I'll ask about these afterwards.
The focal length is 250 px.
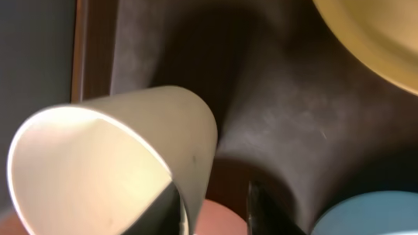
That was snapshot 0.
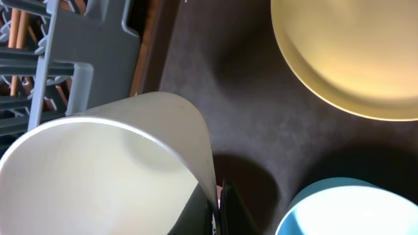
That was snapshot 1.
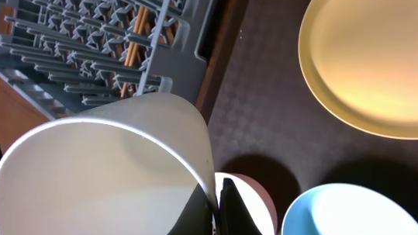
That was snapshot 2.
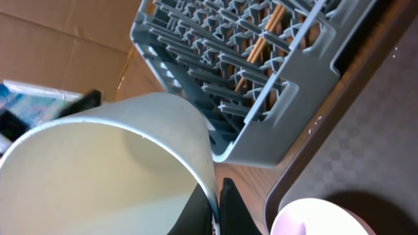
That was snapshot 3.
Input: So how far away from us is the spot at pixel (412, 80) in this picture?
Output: 251 millimeters.
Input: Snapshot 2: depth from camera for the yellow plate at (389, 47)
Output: 238 millimeters.
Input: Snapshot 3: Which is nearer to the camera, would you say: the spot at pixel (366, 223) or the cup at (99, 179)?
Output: The cup at (99, 179).
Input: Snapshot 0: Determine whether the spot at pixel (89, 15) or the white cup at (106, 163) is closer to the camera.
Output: The white cup at (106, 163).
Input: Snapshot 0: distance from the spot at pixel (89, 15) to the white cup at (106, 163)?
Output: 94 millimeters.
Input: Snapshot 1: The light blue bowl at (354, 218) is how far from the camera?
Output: 222 millimeters.
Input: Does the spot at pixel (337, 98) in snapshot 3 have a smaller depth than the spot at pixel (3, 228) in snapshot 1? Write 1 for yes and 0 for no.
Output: 0
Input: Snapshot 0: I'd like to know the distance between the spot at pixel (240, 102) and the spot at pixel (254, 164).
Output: 43 millimeters.
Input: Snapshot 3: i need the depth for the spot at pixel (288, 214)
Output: 297 millimeters.
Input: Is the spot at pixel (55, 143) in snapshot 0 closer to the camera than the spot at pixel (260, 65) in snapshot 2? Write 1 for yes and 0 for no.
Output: 1
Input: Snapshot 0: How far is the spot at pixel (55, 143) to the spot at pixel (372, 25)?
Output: 160 millimeters.
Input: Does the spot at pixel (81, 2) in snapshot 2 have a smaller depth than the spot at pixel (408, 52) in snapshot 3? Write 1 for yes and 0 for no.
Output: 0
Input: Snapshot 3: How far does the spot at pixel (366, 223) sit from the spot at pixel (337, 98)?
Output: 140 millimeters.
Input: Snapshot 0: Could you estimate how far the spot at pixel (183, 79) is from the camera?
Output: 158 millimeters.
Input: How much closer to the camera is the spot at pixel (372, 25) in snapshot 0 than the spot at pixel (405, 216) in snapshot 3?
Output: 120 millimeters.
